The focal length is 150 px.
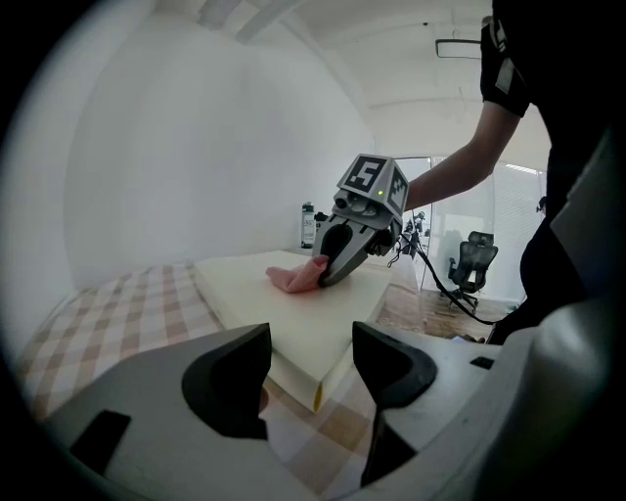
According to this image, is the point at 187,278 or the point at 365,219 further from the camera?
the point at 187,278

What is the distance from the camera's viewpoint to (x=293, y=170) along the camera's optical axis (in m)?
0.770

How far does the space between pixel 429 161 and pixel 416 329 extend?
9.736 feet

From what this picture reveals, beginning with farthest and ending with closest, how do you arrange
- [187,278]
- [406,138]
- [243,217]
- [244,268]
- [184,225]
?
[406,138]
[243,217]
[184,225]
[187,278]
[244,268]

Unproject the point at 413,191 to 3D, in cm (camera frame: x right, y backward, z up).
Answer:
(18.2, -22.7, 10.6)

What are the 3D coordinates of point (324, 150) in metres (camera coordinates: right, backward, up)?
(0.084, -0.959, 0.729)

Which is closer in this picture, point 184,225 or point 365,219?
point 365,219

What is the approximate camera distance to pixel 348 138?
1.234 m

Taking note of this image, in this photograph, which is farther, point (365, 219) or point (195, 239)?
point (195, 239)

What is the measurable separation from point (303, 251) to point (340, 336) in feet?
2.139

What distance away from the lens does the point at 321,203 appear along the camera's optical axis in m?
1.023

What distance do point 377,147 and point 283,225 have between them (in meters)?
2.257

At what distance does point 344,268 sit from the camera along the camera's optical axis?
0.193 m

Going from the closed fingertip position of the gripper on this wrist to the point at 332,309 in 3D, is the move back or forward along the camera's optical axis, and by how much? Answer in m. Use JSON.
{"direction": "forward", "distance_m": 0.038}

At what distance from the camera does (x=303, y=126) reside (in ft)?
2.495

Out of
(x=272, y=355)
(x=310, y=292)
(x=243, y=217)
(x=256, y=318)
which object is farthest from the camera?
(x=243, y=217)

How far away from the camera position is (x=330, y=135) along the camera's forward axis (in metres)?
0.989

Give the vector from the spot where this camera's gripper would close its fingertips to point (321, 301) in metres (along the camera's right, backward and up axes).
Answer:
(0.002, -0.050, -0.005)

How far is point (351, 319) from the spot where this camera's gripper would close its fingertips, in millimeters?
43

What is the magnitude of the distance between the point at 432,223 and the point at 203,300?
3.012 metres

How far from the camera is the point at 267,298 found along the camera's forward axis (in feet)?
0.537

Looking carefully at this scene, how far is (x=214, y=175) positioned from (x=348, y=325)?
62.7cm

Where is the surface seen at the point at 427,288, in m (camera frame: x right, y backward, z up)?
(2.074, -2.223, -0.695)

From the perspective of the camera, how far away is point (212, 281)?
19.5 centimetres

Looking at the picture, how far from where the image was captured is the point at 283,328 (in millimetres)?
126

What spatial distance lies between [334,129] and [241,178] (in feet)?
3.179

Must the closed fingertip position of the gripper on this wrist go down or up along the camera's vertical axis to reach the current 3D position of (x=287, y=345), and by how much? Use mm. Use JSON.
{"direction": "down", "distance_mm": 27}
